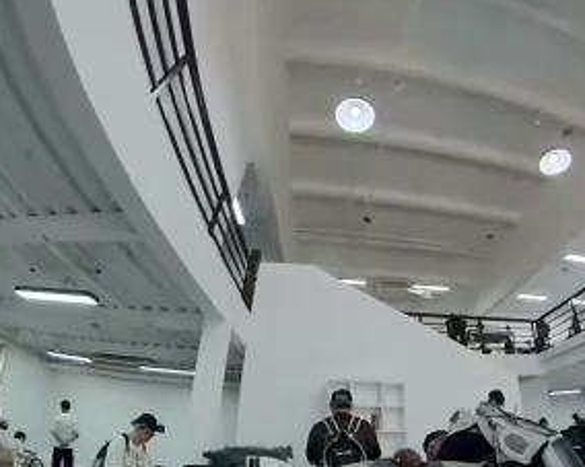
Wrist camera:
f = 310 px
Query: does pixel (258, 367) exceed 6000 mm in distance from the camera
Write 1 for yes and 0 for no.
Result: 0
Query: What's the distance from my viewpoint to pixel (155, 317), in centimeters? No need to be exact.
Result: 422
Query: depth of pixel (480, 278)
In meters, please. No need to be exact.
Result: 8.72
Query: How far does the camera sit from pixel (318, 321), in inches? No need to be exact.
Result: 172
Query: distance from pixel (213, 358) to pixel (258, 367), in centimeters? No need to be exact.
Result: 96
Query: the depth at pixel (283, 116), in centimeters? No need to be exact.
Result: 579
